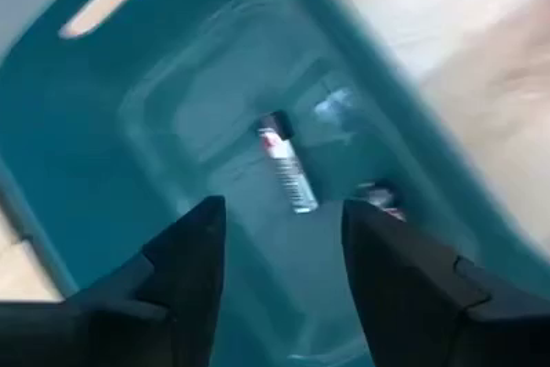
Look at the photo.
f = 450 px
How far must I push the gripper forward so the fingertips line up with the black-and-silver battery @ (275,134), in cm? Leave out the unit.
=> 10.9
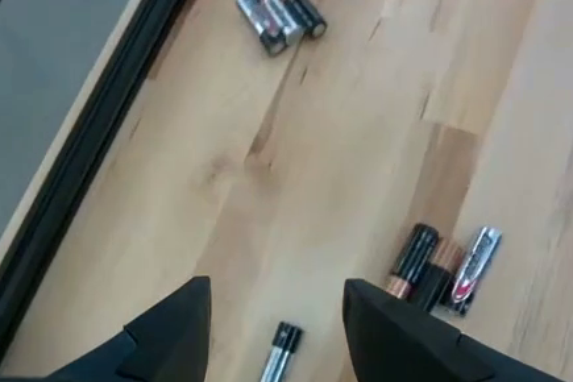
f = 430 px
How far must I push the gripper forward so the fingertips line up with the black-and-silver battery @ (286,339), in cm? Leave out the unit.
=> 10.6
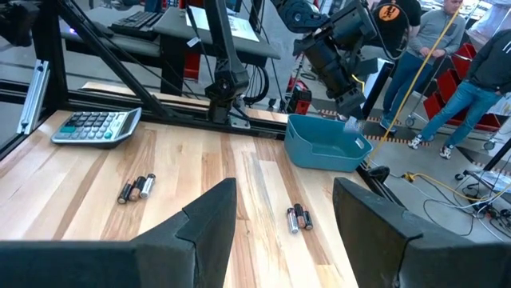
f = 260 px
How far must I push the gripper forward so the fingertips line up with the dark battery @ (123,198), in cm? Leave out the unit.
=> 25.0
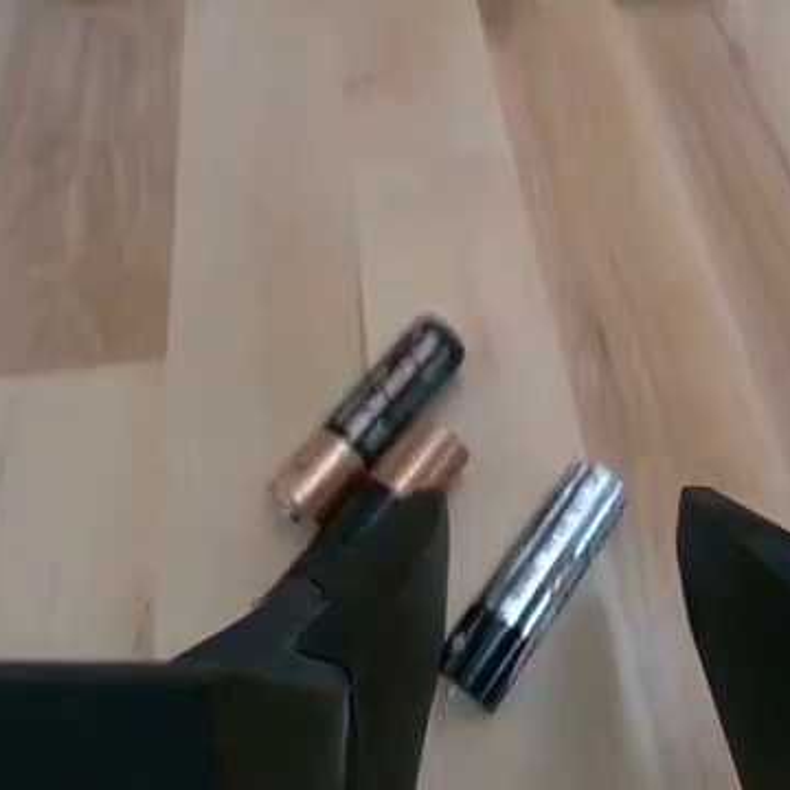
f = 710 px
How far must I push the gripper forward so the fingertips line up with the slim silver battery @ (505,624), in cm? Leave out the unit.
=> 0.6
